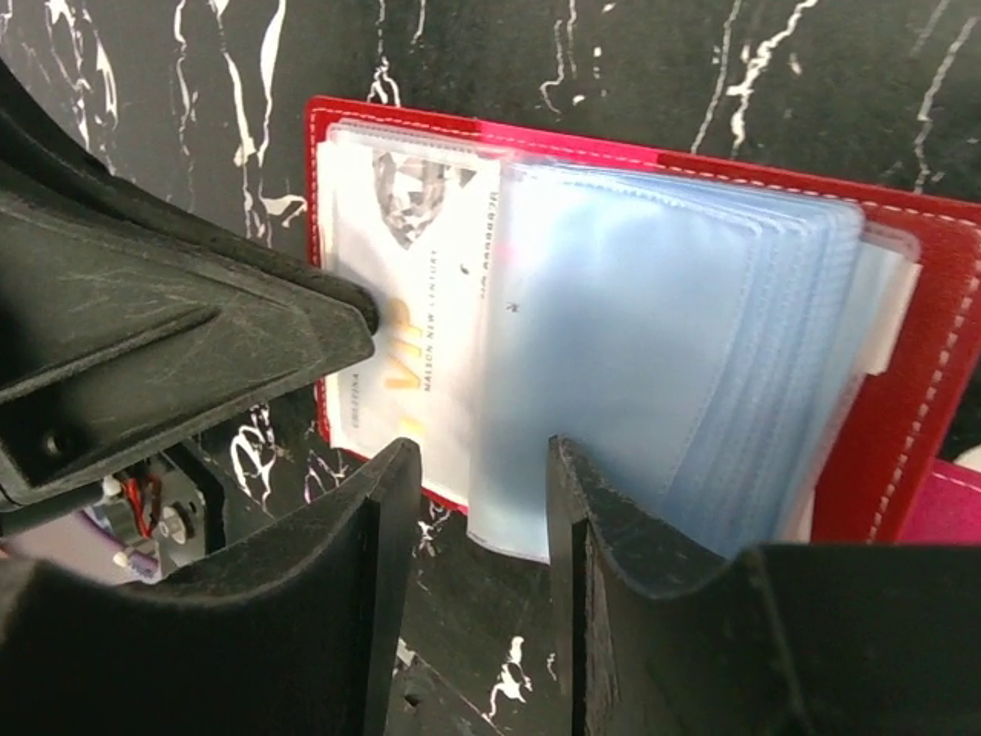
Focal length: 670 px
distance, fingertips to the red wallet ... 9.9 cm
